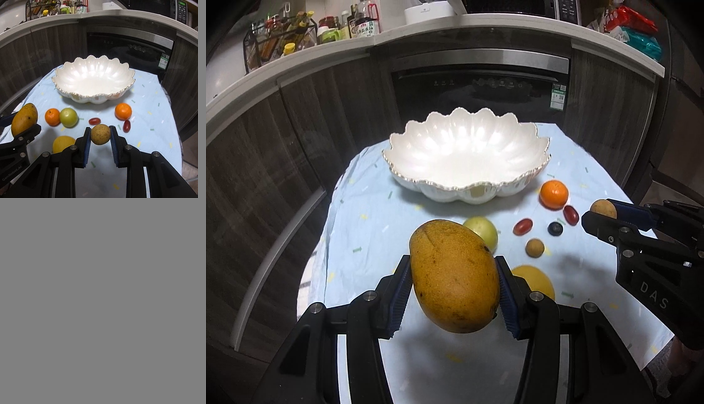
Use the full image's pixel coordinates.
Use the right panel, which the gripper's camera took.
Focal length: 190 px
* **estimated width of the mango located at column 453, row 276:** 45 mm
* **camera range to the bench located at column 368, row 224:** 270 mm
